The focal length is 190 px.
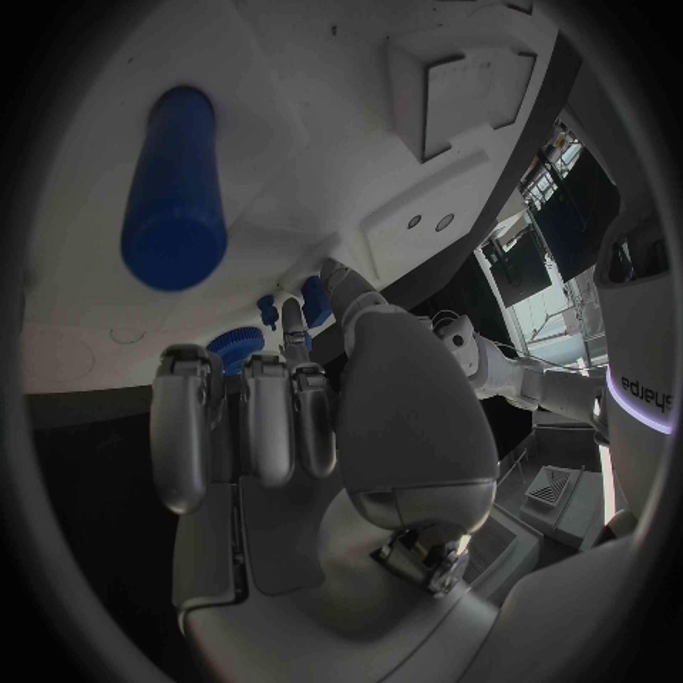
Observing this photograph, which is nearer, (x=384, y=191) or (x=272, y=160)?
(x=272, y=160)

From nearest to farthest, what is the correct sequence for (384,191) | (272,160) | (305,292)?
(272,160)
(384,191)
(305,292)

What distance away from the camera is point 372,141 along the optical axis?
0.228 ft

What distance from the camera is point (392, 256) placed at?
17.9 cm

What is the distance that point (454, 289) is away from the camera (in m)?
1.226

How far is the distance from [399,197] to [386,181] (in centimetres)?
2.0

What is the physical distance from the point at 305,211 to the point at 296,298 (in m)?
0.073

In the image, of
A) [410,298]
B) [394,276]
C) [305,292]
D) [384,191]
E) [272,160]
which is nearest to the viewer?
[272,160]

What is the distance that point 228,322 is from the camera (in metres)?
0.138

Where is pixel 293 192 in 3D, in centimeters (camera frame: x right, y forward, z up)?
(-2.0, 7.7, 5.5)

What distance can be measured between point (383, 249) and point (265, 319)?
0.108 meters

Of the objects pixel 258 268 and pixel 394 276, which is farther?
pixel 394 276

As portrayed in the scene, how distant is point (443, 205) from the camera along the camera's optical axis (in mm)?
129

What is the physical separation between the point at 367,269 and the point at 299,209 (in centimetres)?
10.8

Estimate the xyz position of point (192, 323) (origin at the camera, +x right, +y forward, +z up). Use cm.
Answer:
(-10.2, 11.2, 0.9)

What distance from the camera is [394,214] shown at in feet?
0.382

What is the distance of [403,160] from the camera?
85 mm

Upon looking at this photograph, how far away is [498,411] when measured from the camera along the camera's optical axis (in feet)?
3.426

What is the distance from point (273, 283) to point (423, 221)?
0.127m

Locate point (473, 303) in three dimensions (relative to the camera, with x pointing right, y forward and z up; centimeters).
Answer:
(99.9, 118.8, 21.6)

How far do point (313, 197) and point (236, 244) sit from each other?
0.043m

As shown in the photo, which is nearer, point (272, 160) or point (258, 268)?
point (272, 160)

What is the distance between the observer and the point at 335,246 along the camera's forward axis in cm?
12.2
